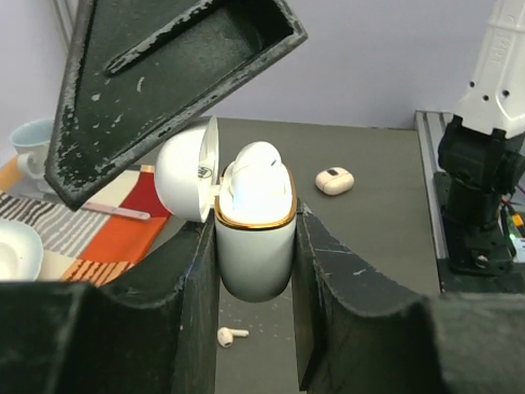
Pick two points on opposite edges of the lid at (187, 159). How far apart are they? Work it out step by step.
Real size ≈ 2.4 cm
Edge pixels: (182, 217), (190, 126)
Apparent size = sqrt((190 - 182)^2 + (217 - 126)^2) = 91 px
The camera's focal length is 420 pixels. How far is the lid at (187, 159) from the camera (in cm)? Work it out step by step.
Depth = focal length * real size / apparent size = 420 * 2.4 / 91 = 11.1 cm
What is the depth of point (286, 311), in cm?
45.8
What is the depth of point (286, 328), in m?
0.44
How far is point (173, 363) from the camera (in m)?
0.06
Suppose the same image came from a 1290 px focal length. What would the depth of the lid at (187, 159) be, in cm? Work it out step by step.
Depth = focal length * real size / apparent size = 1290 * 2.4 / 91 = 34.0 cm
